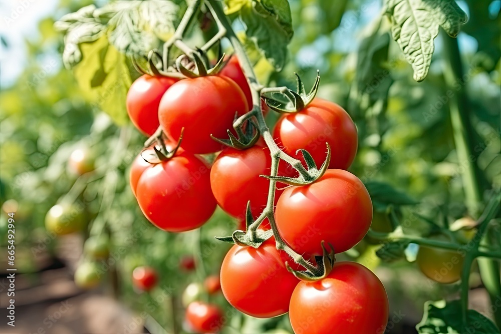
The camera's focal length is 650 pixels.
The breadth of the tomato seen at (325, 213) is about 5.8 centimeters.
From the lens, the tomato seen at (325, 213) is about 38.4 centimeters away.
